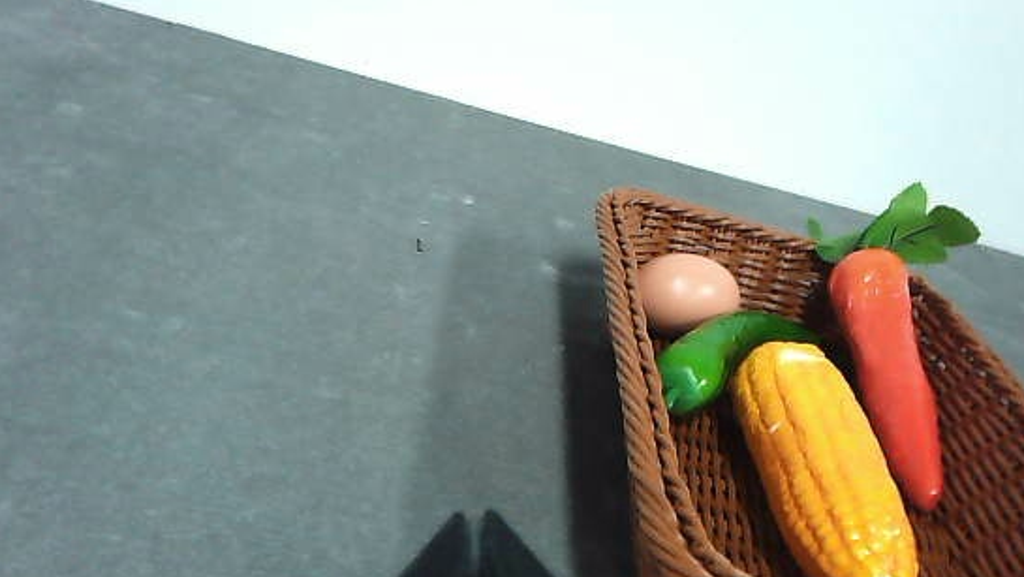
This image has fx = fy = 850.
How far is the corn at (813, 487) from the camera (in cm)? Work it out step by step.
Actual size ≈ 4.4 cm
Edge pixels: (771, 505), (884, 458)
Apparent size = √((884 − 771)² + (505 − 458)²) = 122 px
Depth = focal length × actual size ÷ apparent size = 850 × 4.4 ÷ 122 = 30.7 cm
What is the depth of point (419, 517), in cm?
30.2
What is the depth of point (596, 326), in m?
0.455
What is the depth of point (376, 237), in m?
0.471
